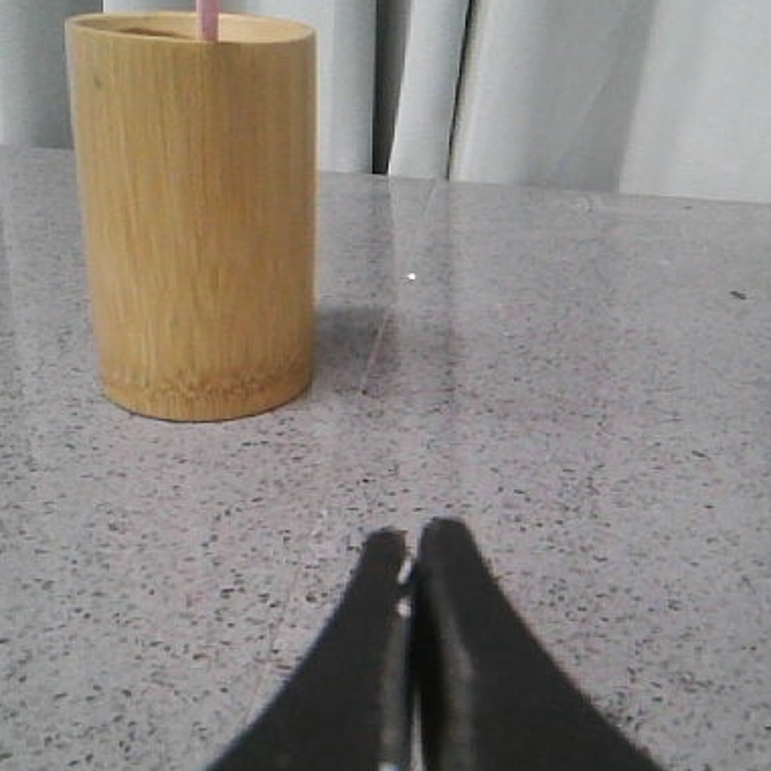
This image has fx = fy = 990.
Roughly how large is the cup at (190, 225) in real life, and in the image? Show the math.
Physical size ≈ 14.9 cm
Opposite edges: (190, 13), (190, 419)
Size in pixels = 419 − 13 = 406 px
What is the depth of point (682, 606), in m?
0.268
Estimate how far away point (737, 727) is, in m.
0.228
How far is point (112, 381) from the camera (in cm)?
35.0
